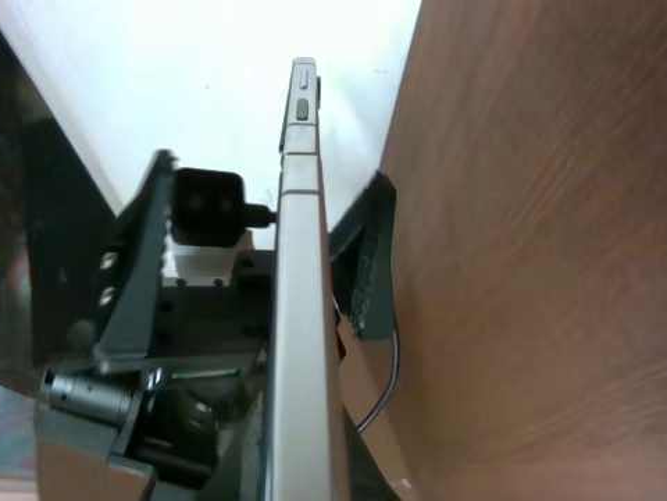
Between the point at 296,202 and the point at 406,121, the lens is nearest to the point at 296,202.
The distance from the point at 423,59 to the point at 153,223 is 410 mm.
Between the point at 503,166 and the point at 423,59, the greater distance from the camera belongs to the point at 423,59.
